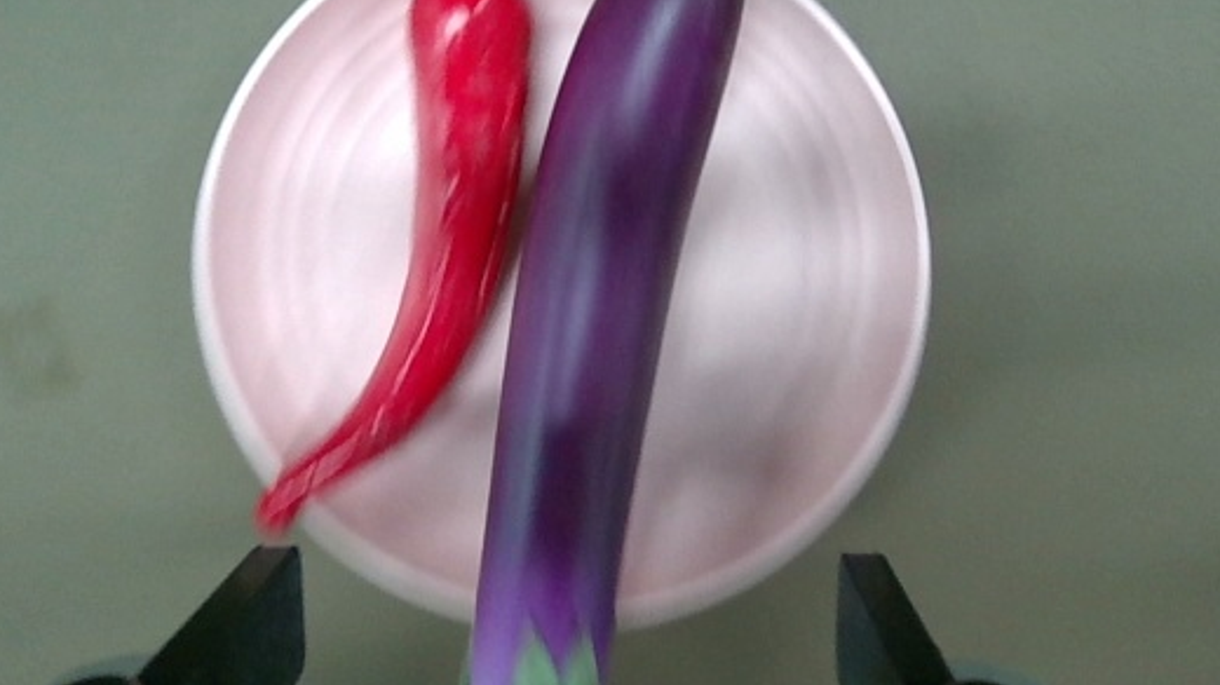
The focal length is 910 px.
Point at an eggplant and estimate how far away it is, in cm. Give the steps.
Pixel: (648, 69)
Edges: (513, 320), (657, 349)
Size in the image = √((657 - 513)² + (349 - 320)²) = 147 px
Actual size ≈ 3.2 cm
Depth = focal length × actual size / size in the image = 910 × 3.2 / 147 = 19.8 cm
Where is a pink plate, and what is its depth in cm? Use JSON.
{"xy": [803, 280], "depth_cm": 25.9}
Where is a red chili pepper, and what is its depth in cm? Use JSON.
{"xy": [470, 17], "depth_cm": 22.9}
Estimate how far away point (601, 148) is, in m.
0.18
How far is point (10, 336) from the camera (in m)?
0.27
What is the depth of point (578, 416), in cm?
19.0
